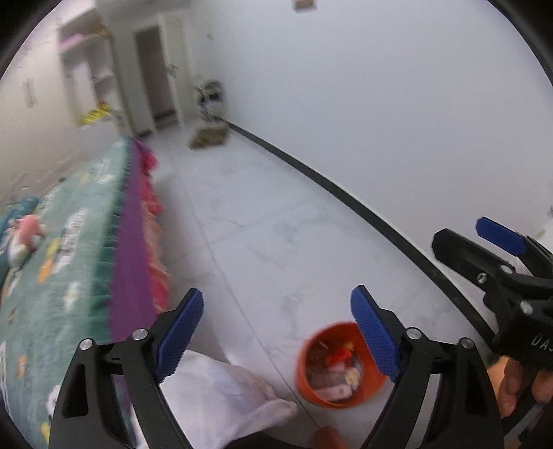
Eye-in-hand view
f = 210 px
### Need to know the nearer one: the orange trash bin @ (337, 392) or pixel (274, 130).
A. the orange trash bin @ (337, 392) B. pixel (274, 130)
A

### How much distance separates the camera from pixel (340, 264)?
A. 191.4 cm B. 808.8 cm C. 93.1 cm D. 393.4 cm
C

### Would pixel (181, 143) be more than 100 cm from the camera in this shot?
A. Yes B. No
A

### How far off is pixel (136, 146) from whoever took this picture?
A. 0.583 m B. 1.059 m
B

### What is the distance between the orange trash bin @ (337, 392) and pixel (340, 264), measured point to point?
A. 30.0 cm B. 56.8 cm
B

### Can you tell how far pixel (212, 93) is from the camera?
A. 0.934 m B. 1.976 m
B

